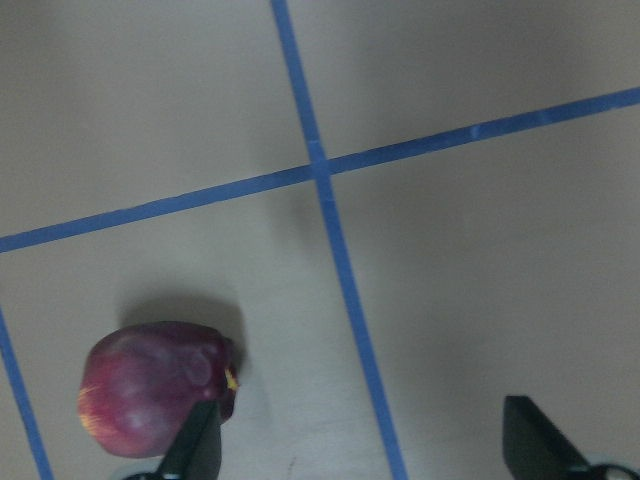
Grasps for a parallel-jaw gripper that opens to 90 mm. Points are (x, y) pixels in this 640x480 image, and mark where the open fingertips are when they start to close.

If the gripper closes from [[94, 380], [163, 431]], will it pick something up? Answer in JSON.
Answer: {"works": false, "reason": "too_narrow"}

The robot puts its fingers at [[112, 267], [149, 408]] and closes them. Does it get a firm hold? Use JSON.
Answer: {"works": false, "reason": "finger_hits_object"}

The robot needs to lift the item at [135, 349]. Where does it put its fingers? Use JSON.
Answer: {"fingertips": [[97, 318], [205, 422]]}

